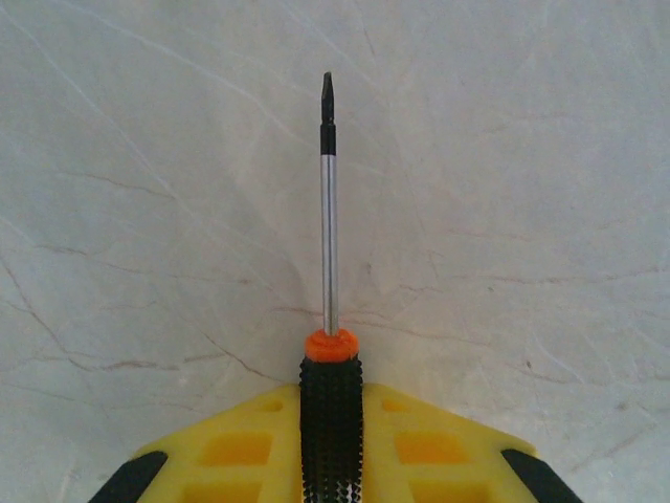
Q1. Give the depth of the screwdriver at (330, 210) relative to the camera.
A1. Roughly 85 mm

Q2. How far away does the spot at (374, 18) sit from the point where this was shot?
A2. Roughly 80 mm

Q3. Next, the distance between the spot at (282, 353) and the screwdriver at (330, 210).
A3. Roughly 34 mm

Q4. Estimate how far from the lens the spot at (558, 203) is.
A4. Roughly 86 mm

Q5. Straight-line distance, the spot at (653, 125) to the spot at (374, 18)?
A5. Roughly 61 mm

